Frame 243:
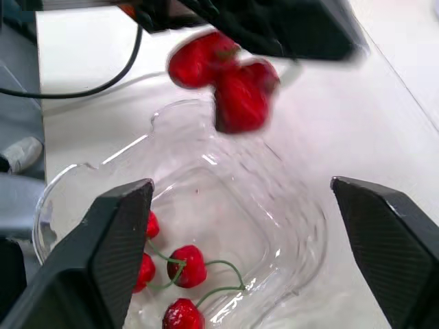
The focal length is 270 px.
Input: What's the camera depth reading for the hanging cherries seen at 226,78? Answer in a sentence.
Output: It's roughly 104 mm from the lens.
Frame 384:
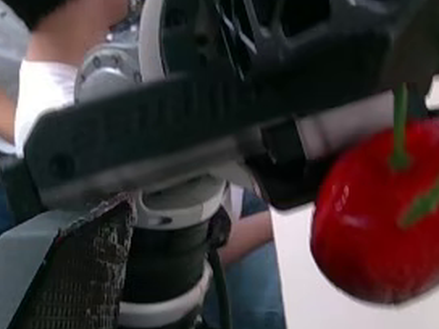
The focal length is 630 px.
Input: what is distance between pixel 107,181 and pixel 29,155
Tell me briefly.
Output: Roughly 15 mm.
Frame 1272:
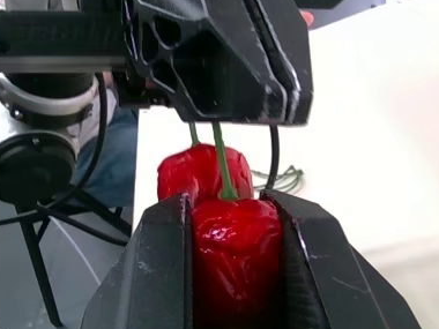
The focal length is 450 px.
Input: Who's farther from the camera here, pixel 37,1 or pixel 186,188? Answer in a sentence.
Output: Pixel 37,1 is farther.
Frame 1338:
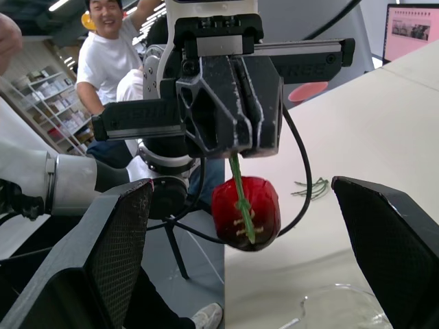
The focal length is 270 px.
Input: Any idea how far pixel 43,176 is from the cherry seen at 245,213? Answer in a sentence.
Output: The distance is about 251 mm.
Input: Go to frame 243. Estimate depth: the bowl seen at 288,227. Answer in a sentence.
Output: That's 232 mm.
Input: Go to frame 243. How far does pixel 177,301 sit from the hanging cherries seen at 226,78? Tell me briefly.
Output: About 167 mm, straight-line.
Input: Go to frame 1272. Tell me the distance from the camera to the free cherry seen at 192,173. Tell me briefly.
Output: Looks like 98 mm.
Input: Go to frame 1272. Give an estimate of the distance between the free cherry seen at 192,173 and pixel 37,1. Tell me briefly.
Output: 166 mm
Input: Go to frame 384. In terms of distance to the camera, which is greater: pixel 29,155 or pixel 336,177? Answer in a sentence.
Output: Pixel 29,155 is the farther one.
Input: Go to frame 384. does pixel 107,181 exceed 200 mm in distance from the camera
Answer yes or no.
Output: no
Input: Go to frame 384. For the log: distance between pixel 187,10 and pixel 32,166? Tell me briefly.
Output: Roughly 43 mm.
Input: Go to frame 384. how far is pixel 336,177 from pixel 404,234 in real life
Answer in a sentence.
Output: My estimate is 12 mm.
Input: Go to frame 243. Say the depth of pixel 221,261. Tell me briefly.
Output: About 221 mm from the camera.
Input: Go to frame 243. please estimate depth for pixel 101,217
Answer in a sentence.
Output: Pixel 101,217 sits about 67 mm away.
